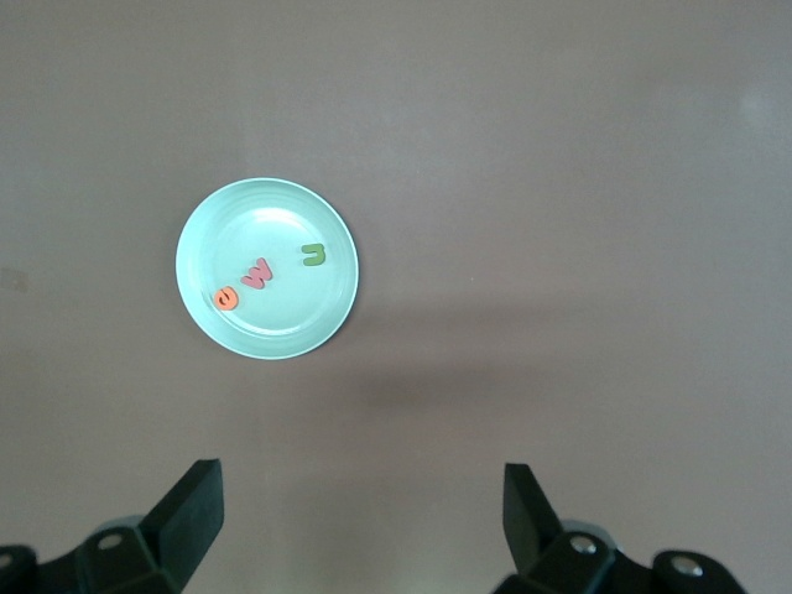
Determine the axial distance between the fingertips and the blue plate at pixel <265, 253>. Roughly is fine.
approximately 385 mm
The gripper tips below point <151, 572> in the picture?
no
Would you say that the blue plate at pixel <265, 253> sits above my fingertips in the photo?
yes
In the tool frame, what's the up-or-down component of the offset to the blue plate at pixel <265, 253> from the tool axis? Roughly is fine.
up: 67 mm
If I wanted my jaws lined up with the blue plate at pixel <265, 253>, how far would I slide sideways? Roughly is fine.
left: 136 mm
